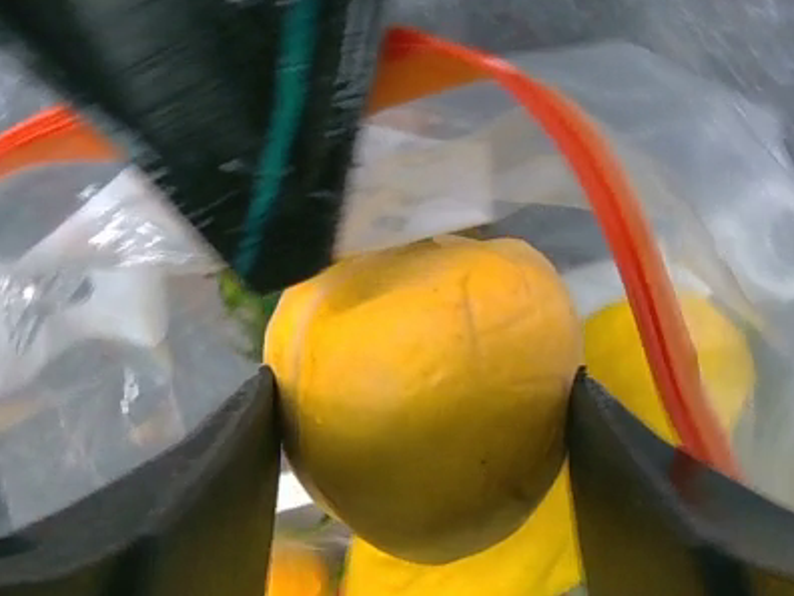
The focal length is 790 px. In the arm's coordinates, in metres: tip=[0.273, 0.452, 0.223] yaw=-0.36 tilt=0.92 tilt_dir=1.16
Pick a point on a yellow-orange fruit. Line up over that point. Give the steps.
Yellow-orange fruit: at (424, 384)
Spot straight below the gripper: (427, 394)
Gap right in the image ≈ -0.001 m
Gap up in the image ≈ 0.004 m
Image right, in the arm's axes = (cos(yaw), sin(yaw)) = (cos(-0.36), sin(-0.36)) = (0.936, -0.352)
Image up, in the arm's axes = (-sin(yaw), cos(yaw)) = (0.352, 0.936)
Move = gap right × image right + gap up × image up = -0.001 × (0.936, -0.352) + 0.004 × (0.352, 0.936) = (0.000, 0.004) m
New position = tip + move = (0.273, 0.452) + (0.000, 0.004) = (0.273, 0.456) m
Length of the move = √(0.000² + 0.004²) = 0.004 m
Lined up before the move (within 0.02 m)? 0.004 < 0.02, so yes
